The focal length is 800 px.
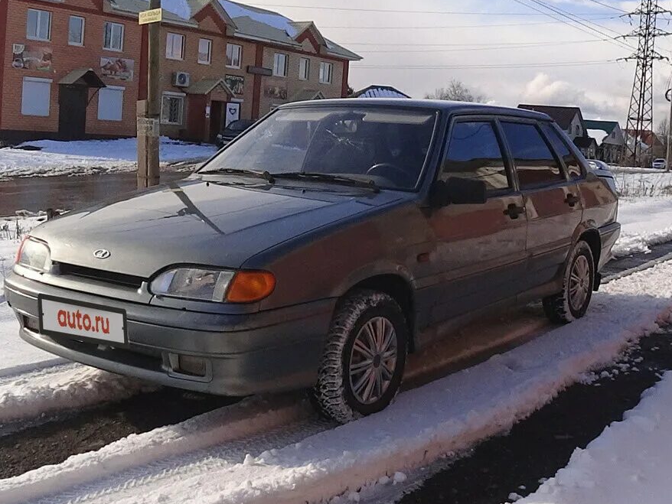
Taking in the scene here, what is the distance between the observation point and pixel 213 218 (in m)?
3.84

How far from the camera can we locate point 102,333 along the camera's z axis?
11.7ft

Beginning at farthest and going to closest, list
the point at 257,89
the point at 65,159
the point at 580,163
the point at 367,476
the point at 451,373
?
the point at 257,89, the point at 65,159, the point at 580,163, the point at 451,373, the point at 367,476

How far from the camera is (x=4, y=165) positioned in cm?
2447

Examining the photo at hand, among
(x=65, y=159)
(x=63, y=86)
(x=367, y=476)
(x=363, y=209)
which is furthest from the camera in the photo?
(x=63, y=86)

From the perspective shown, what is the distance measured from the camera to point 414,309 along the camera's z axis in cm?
412

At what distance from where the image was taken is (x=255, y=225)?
12.0ft

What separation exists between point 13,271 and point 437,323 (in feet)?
7.23

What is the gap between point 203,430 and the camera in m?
3.66

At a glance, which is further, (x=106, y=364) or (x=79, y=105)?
(x=79, y=105)

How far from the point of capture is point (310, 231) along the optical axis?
3.61m

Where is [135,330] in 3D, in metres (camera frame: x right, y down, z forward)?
(-0.85, 0.33, 3.44)

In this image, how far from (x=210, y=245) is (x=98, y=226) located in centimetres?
72

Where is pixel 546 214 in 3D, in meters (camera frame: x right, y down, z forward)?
(1.44, -0.26, 5.41)

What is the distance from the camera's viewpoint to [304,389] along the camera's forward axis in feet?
13.6

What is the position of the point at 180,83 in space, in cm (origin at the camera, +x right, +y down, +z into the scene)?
(-797, -865, 4138)

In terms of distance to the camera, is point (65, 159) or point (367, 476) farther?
point (65, 159)

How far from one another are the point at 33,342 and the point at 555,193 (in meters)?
3.55

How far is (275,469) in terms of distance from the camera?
3255 millimetres

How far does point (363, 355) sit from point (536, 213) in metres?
2.04

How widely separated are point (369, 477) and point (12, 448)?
1557mm

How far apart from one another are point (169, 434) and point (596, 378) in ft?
8.42

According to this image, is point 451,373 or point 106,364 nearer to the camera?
point 106,364
